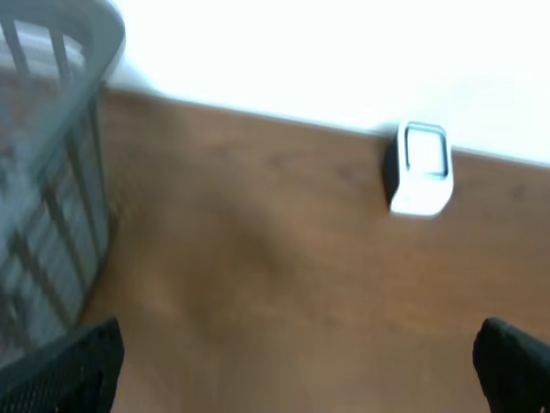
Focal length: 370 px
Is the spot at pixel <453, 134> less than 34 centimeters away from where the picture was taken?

no

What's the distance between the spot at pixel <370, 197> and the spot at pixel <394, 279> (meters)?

0.136 meters

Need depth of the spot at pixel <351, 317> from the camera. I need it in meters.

0.460 meters

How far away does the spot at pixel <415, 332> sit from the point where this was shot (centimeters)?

46.3 centimeters

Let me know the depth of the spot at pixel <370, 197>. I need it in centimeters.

57.4 centimeters

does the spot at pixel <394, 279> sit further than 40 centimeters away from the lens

yes

